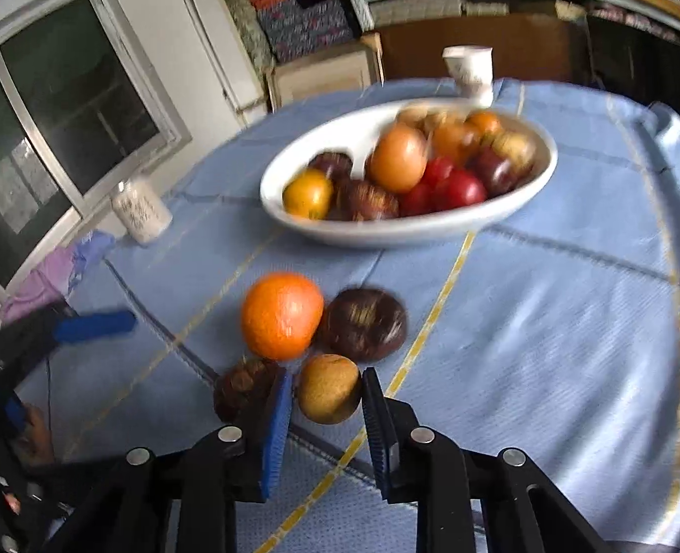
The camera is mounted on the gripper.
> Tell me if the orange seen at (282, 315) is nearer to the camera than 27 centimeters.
Yes.
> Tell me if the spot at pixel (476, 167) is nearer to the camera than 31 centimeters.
Yes.
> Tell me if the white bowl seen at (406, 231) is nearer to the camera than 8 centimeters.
No.
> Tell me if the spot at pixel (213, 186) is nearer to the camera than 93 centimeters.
Yes.
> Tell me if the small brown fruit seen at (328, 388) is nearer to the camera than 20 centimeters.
Yes.
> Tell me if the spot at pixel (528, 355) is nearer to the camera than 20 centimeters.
Yes.
